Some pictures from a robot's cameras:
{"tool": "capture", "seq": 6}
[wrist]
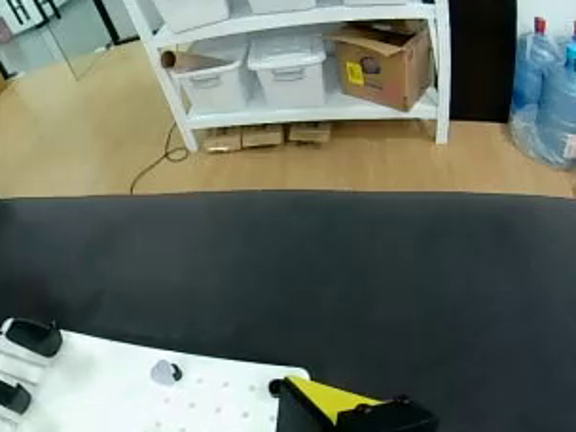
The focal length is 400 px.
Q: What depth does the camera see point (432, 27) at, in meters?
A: 1.41
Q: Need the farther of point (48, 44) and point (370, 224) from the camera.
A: point (48, 44)
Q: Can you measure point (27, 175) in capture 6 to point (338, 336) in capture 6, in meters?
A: 2.31
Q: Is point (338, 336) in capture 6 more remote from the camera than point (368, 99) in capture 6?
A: No
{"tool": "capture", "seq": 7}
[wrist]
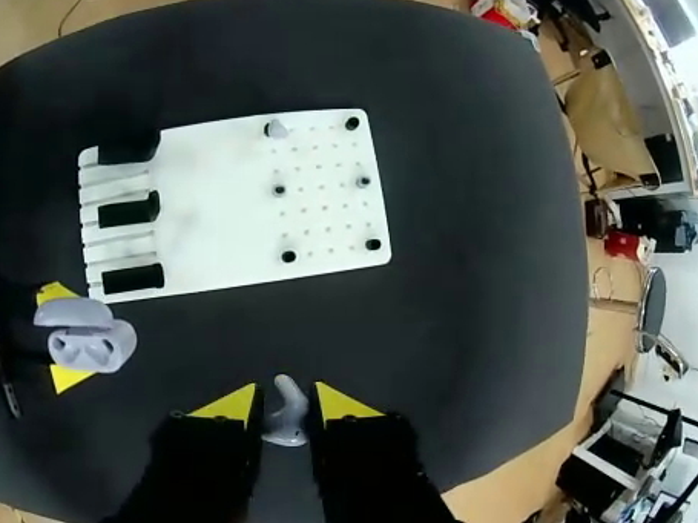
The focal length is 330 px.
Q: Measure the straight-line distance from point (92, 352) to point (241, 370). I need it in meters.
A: 0.18
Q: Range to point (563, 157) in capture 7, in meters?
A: 0.41
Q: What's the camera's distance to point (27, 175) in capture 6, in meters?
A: 1.98
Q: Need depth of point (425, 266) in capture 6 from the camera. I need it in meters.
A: 0.32
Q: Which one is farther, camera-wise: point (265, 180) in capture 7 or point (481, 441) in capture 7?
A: point (481, 441) in capture 7
